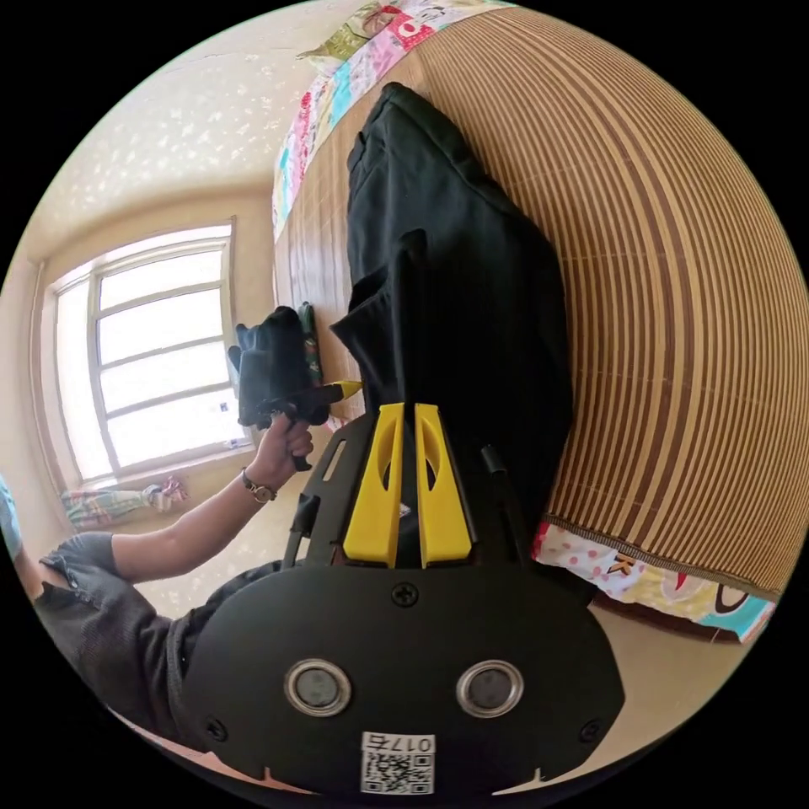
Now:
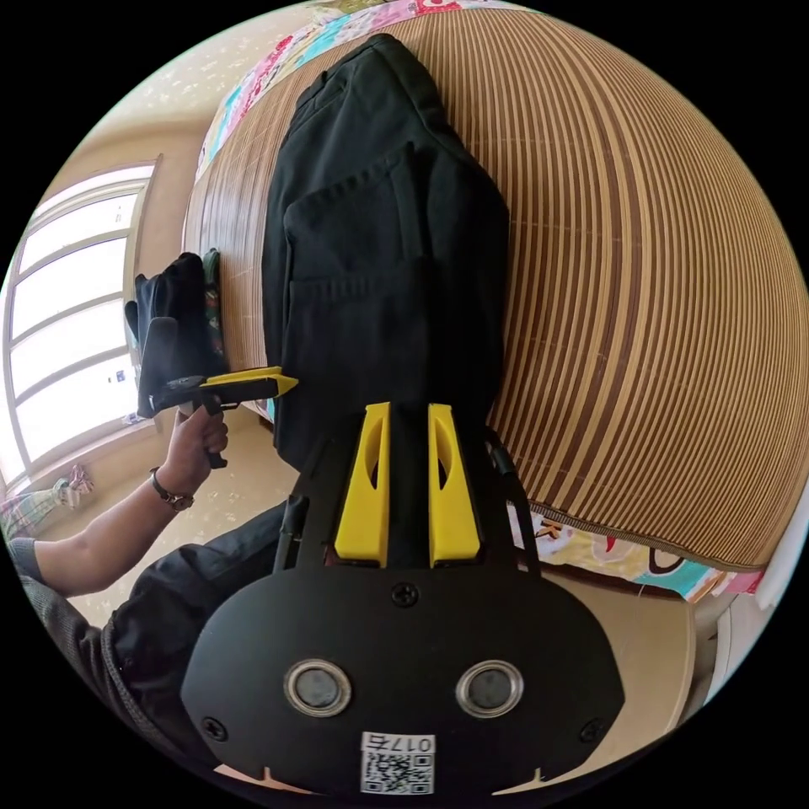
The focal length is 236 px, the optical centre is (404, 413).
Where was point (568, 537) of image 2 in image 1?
[639, 573]
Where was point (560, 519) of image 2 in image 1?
[634, 554]
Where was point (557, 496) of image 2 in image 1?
[631, 530]
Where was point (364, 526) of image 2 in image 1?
moved
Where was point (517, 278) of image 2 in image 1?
[578, 314]
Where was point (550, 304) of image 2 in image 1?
[611, 335]
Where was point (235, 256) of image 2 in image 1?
[328, 309]
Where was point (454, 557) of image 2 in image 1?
on the gripper
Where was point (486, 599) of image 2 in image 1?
on the gripper
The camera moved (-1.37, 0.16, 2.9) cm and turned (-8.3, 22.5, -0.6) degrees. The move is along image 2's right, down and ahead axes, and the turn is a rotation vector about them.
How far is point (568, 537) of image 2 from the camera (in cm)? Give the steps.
Match in image 1: (639, 573)
Lens distortion: too large to triangulate
Estimated depth ≈ 20.4 cm
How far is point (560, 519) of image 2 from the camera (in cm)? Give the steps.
Match in image 1: (634, 554)
Lens distortion: too large to triangulate
Estimated depth ≈ 20.7 cm
